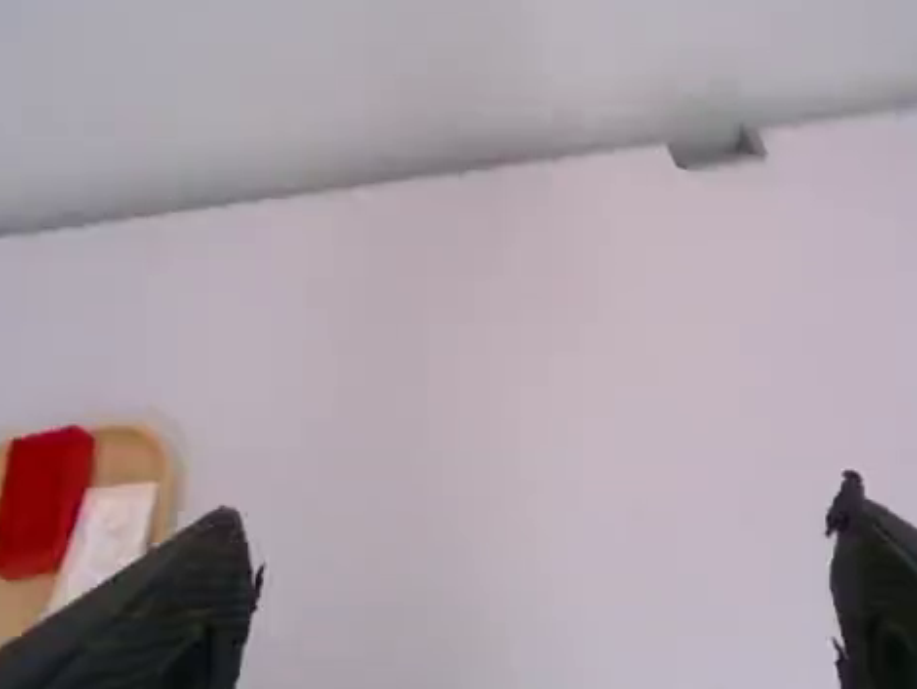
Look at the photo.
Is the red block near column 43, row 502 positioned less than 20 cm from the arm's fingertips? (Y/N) N
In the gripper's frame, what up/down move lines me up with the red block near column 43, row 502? 17.8 cm down
